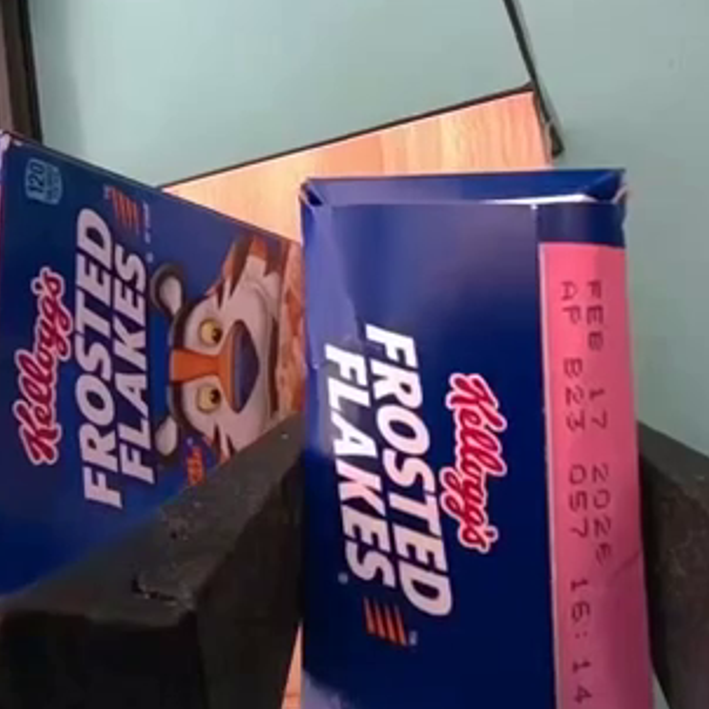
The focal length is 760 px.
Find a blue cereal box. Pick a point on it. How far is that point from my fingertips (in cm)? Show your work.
Where the fingertips would meet: at (462, 447), depth ≈ 11.0 cm
Blue cereal box: at (475, 585), depth ≈ 8.2 cm
Ahead = object depth - fingertip depth = 8.2 - 11.0 = -2.8 cm
Right of the fingertips ≈ -0.1 cm
Down from the fingertips ≈ 1.0 cm
Distance = √(ahead² + right² + down²) = √((-2.8)² + (-0.1)² + 1.0²) = 3.0 cm
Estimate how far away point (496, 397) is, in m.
0.08
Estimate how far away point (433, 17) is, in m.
0.27
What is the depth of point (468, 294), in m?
0.08
